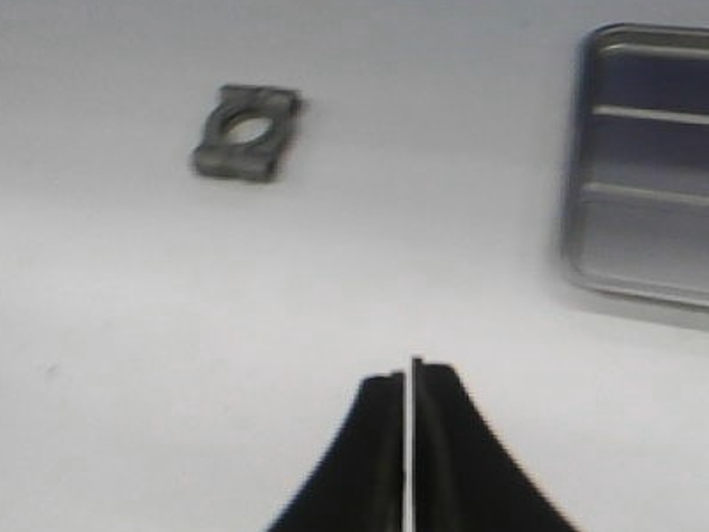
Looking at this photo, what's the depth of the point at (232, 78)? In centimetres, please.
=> 43.3 cm
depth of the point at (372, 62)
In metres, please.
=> 0.422 m
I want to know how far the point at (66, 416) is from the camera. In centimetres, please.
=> 35.1 cm
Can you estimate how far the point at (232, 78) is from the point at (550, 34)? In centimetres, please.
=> 15.9 cm
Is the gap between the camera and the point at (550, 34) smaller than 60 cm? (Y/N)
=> Y
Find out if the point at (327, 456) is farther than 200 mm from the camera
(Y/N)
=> N
